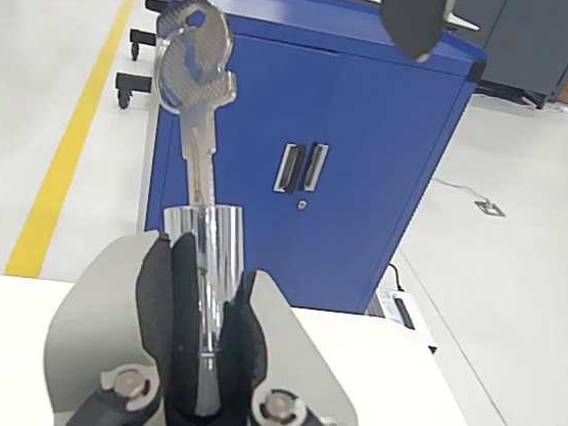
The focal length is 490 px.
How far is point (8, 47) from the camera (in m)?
2.97
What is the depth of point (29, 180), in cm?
183.0
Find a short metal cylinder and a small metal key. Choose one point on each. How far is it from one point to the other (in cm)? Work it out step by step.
Short metal cylinder: pixel (214, 225), depth: about 11.4 cm
Small metal key: pixel (191, 79), depth: about 11.5 cm
Gap in the image plane: about 3.5 cm
Depth gap = 11.5 - 11.4 = 0.1 cm
Total distance = sqrt(gap in the image plane^2 + depth gap^2) = sqrt(3.5^2 + 0.1^2) = 3.5 cm
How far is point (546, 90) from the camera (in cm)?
421.2
